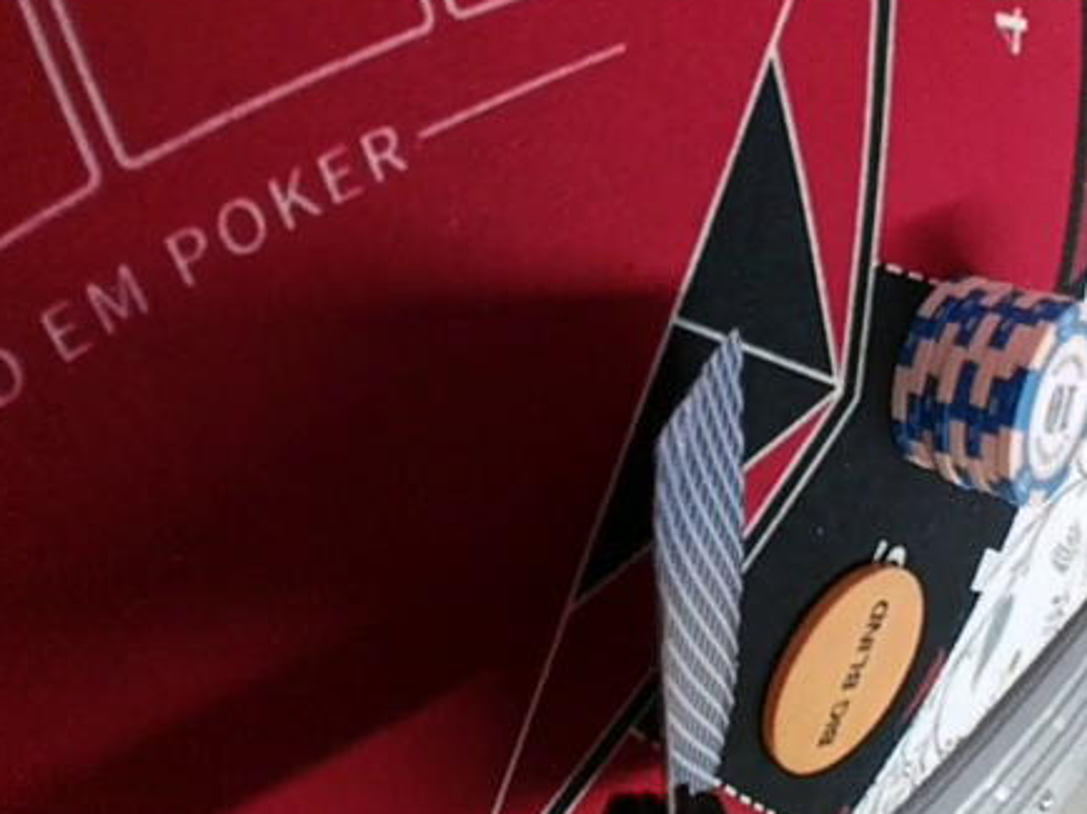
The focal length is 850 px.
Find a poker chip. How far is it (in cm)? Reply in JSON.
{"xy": [995, 379], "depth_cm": 13.7}
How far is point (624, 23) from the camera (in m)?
0.096
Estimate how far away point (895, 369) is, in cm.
15.3
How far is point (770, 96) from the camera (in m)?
0.115
